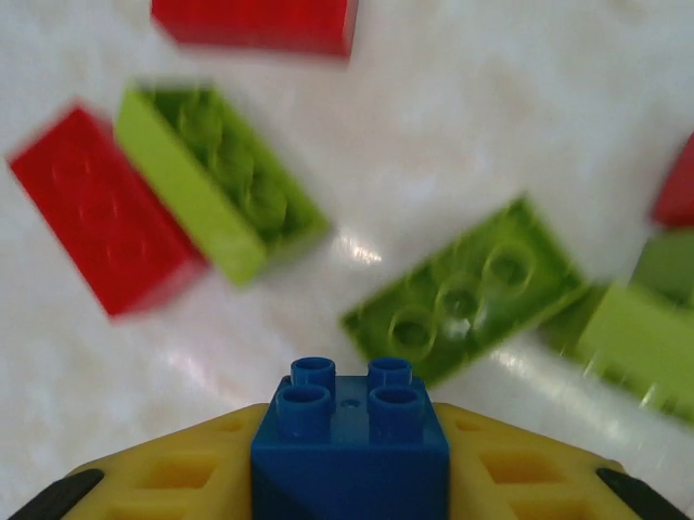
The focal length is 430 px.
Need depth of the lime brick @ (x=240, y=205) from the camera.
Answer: Estimated at 12.3 centimeters.
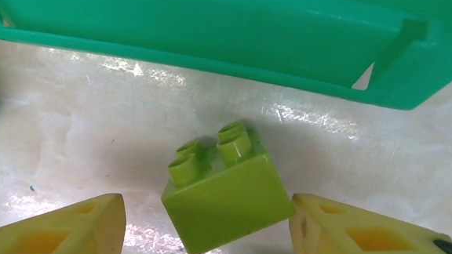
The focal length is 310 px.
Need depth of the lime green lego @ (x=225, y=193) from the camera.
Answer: Estimated at 8.2 centimeters.
